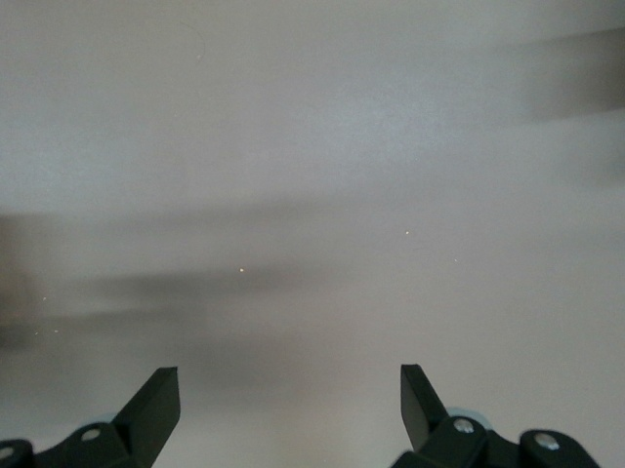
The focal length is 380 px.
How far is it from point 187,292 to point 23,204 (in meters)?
0.271

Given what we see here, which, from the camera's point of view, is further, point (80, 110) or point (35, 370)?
point (35, 370)

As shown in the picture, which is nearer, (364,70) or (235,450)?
(364,70)

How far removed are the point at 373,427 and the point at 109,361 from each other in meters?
0.436

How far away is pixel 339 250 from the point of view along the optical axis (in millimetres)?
549

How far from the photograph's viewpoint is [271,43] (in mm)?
498

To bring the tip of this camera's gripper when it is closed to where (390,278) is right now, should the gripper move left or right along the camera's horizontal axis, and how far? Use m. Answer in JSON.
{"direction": "right", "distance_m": 0.121}

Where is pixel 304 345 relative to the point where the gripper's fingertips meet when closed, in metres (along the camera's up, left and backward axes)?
(-0.110, 0.006, -0.418)

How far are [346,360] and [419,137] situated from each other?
34.7 cm

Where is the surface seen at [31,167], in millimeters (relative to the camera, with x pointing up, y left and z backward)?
(99, 409, -541)

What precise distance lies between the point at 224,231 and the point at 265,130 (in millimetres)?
156

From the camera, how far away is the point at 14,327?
592mm

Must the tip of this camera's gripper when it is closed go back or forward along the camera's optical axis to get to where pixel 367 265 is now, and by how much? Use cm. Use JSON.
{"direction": "forward", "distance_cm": 38.9}

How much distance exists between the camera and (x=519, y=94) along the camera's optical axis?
0.498 m

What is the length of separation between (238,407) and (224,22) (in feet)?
1.870

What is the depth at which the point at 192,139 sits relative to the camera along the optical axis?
526mm

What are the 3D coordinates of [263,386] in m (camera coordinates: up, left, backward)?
(-0.240, 0.082, -0.598)

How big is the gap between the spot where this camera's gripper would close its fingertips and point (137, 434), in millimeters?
65

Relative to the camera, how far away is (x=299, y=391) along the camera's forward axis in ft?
1.962

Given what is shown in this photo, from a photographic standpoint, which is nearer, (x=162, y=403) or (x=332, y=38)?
(x=162, y=403)

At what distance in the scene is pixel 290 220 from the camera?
21.41 inches

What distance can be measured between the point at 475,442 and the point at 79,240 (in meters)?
0.609

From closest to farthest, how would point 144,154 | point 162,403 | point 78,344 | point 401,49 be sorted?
point 162,403
point 401,49
point 144,154
point 78,344

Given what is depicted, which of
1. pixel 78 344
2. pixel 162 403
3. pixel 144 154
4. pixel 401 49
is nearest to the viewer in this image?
pixel 162 403

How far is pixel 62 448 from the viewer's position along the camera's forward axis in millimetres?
103

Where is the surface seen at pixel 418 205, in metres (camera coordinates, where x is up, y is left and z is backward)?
(0.043, -0.146, -0.533)

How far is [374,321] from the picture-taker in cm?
56.9
